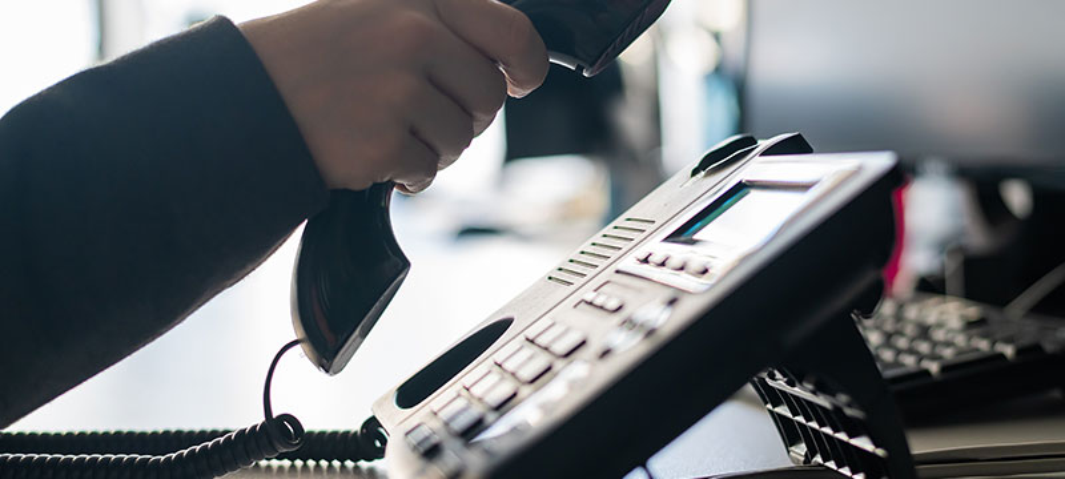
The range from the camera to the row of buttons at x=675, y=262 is 52.1 centimetres.
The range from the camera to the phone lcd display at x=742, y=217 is 53.8 centimetres.
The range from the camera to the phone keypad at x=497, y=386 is 50.9 centimetres.
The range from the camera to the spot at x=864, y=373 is 50.4 centimetres.
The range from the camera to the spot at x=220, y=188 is 56.7 centimetres.
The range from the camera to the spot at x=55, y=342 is 55.9 centimetres.
